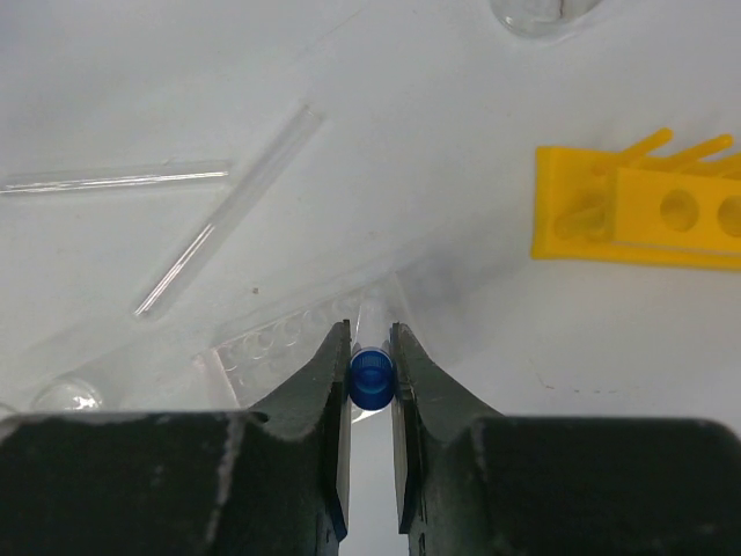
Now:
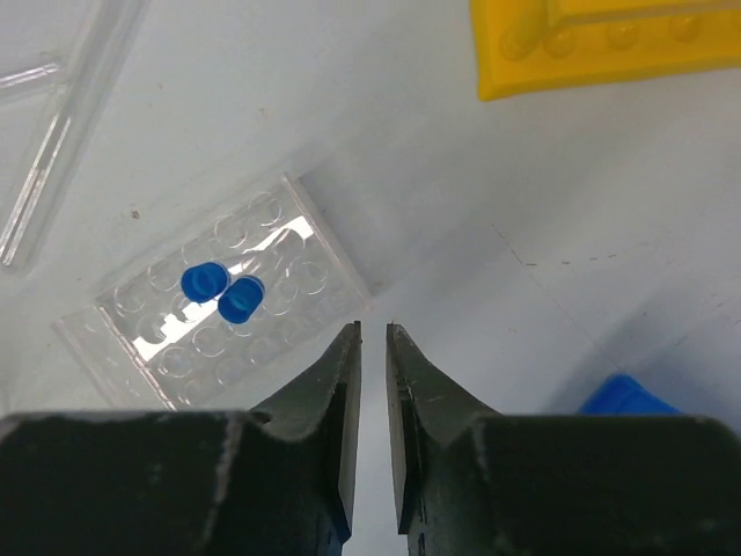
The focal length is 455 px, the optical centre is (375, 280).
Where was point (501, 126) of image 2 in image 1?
[543, 279]
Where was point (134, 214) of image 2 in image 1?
[255, 290]
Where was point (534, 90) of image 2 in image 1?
[571, 259]
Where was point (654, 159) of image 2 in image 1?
[650, 324]
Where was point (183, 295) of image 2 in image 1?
[277, 361]
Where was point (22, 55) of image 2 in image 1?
[204, 159]
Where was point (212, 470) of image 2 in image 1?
on the gripper
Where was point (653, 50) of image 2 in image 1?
[658, 249]
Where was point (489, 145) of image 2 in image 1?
[532, 291]
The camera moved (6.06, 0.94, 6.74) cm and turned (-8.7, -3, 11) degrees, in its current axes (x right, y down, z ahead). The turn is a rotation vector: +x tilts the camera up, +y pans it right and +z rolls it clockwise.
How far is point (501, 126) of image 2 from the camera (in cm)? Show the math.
In image 1: (543, 279)
Lens distortion: small
Without the rotation = (543, 279) rotated by (8.7, 3, -11) degrees = (564, 173)
Shift in x = 564 - 501 = 63 px
Pixels from centre = 564 - 375 = 189 px
Depth = (focal length · move right - pixels from centre · move ahead) / shift = (455 · 6.06 - 189 · 6.74) / 63 = (2757.3 - 1273.86) / 63 = 1483.44 / 63 = 23.5 cm
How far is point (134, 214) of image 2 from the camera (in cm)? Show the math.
In image 1: (255, 290)
Lens distortion: small
Without the rotation = (255, 290) rotated by (8.7, 3, -11) degrees = (277, 242)
Shift in x = 277 - 134 = 143 px
Pixels from centre = 277 - 375 = -98 px
Depth = (focal length · move right - pixels from centre · move ahead) / shift = (455 · 6.06 - (-98) · 6.74) / 143 = (2757.3 - (-660.52)) / 143 = 3417.82 / 143 = 23.9 cm
